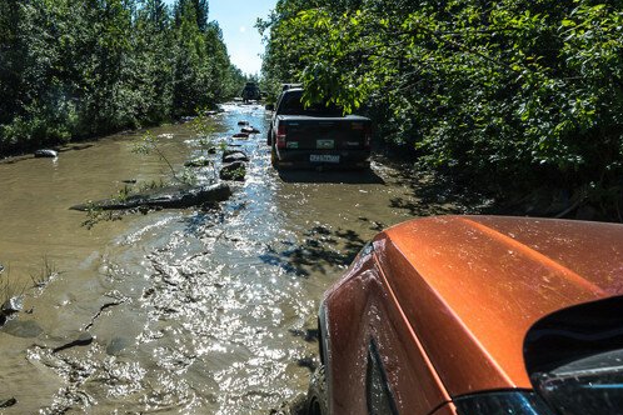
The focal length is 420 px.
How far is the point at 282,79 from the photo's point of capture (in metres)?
36.9

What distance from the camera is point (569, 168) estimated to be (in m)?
6.50

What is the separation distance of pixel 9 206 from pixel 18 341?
17.2 ft

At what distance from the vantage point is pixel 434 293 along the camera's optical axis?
1.45m

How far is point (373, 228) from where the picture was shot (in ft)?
22.6

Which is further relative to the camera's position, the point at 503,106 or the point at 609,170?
the point at 503,106

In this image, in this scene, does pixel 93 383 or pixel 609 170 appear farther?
pixel 609 170

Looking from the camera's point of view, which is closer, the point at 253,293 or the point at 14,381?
the point at 14,381

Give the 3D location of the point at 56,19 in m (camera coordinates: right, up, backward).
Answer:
(-11.69, 8.67, -17.60)

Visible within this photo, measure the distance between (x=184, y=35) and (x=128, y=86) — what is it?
2634 cm

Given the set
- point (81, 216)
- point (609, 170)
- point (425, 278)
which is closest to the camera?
point (425, 278)

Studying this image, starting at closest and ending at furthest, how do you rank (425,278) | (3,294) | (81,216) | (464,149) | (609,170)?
1. (425,278)
2. (3,294)
3. (609,170)
4. (81,216)
5. (464,149)

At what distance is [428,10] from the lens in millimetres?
12064

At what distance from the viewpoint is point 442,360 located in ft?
3.88

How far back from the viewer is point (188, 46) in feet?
127

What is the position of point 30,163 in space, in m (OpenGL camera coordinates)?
(-8.81, 1.40, -11.94)

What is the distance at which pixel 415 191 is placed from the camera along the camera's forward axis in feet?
31.2

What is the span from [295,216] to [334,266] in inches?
81.9

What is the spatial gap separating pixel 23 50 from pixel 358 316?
20268 mm

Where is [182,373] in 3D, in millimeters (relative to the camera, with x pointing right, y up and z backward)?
(-1023, -1292, -3186)

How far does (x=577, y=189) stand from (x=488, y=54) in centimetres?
225

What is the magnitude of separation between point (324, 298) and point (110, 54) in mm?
21113

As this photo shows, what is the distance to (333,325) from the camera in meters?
2.13
